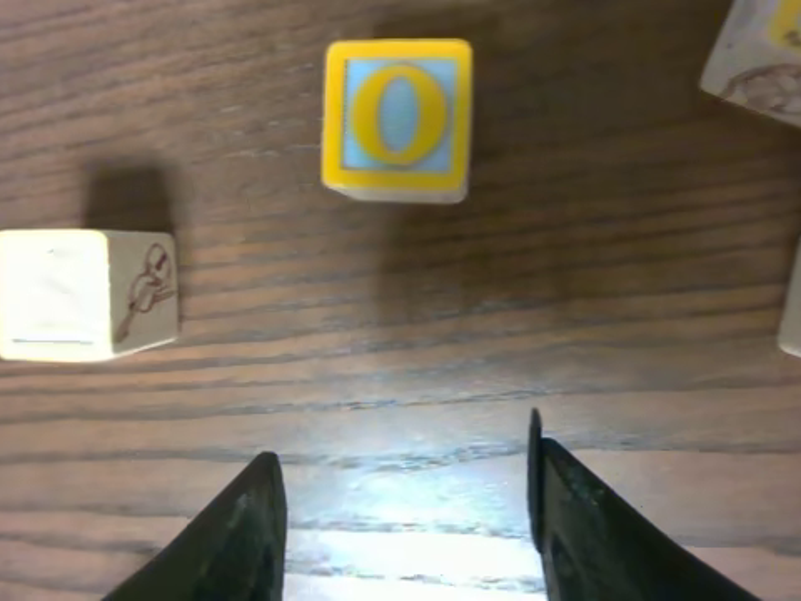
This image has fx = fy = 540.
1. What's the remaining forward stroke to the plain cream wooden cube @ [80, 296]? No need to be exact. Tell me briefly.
39 mm forward.
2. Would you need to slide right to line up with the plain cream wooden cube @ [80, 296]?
no
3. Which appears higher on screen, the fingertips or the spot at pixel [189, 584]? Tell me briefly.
In the photo, the fingertips appear higher than the spot at pixel [189, 584].
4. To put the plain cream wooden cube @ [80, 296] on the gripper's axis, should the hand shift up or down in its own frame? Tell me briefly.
Move up.
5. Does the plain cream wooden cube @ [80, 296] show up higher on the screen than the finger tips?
Yes.
